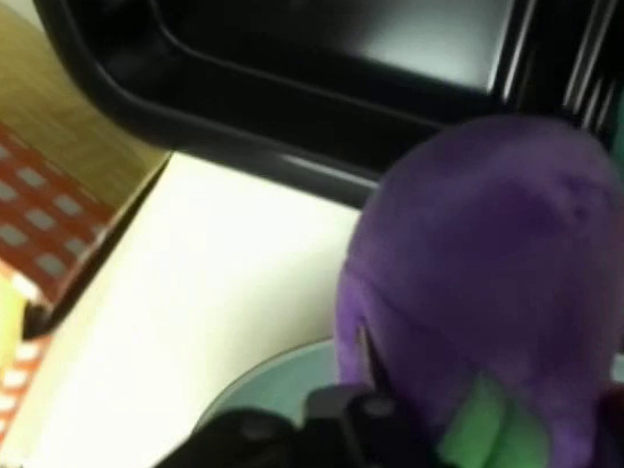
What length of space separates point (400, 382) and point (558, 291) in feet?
0.096

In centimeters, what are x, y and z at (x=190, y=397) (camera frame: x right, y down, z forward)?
(-4.6, 6.3, 31.8)

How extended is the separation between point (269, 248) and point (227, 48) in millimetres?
65

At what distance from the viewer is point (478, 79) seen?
0.208m

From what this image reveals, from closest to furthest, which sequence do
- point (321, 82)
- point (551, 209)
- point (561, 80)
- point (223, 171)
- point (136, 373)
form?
1. point (551, 209)
2. point (561, 80)
3. point (321, 82)
4. point (223, 171)
5. point (136, 373)

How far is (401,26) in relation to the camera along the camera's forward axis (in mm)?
209

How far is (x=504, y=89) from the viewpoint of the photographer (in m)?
0.206

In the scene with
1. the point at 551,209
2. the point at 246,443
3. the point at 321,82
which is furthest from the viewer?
the point at 321,82

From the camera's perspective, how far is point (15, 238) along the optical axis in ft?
0.564

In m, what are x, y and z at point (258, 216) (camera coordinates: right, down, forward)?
(-0.017, -0.005, 0.259)

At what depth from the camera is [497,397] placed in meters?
0.133

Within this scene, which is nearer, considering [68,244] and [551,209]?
[551,209]

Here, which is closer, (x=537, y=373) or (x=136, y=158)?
(x=537, y=373)

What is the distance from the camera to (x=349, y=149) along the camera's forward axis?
0.686 feet

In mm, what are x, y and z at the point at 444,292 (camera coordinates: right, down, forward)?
(22, 10, 137)

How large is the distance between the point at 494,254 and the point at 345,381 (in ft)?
0.131

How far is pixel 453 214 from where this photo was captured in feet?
0.465

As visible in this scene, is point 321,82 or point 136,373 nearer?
point 321,82

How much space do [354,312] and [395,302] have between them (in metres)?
0.012

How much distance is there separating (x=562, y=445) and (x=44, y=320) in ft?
0.331

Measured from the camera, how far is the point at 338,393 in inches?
5.33

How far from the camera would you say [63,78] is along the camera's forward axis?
0.789 ft
